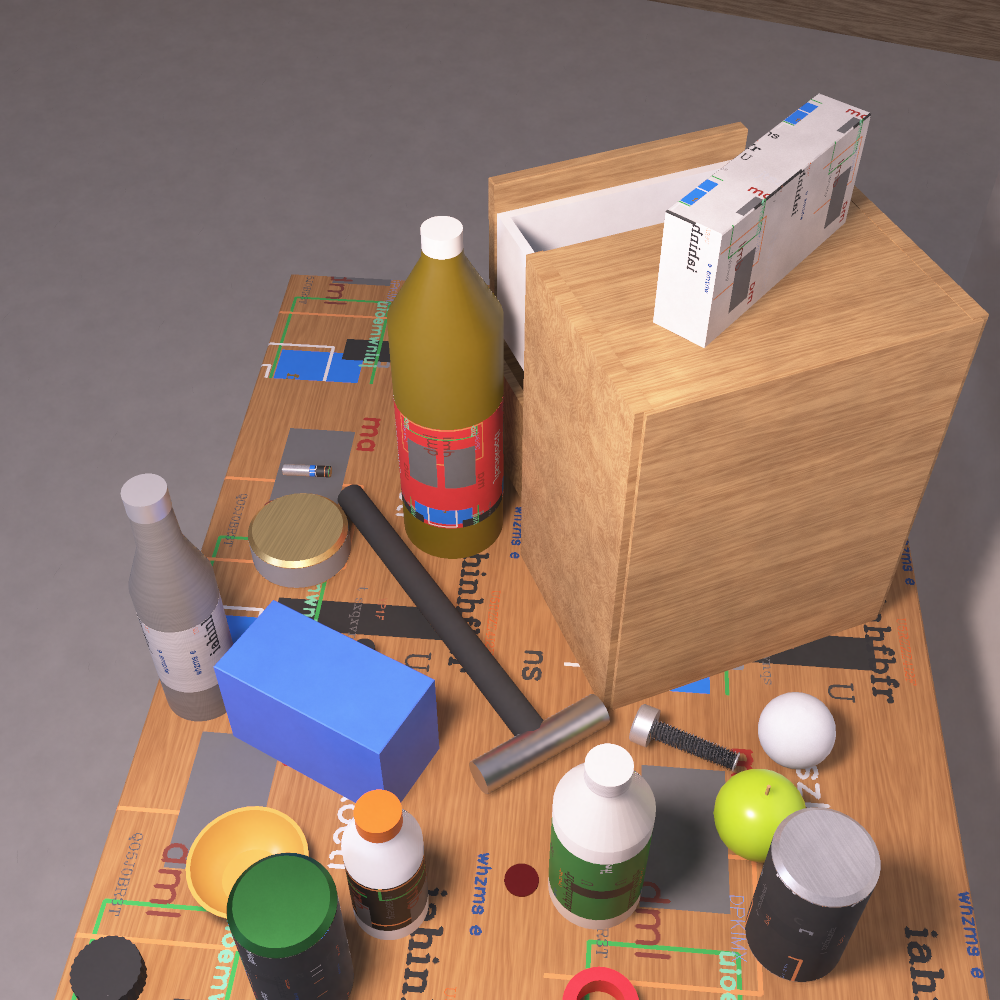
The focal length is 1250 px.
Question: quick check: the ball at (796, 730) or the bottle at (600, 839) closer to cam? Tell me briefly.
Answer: The closer one is the bottle.

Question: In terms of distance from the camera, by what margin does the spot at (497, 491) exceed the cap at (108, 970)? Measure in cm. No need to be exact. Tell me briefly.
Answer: It's 23 cm farther away.

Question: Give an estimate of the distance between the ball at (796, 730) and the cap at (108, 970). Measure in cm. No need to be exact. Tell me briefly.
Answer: I get 50 cm.

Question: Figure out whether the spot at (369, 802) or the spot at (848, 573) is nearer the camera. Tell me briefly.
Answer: The spot at (369, 802) is nearer.

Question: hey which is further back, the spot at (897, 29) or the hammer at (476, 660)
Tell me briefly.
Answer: The spot at (897, 29), by depth.

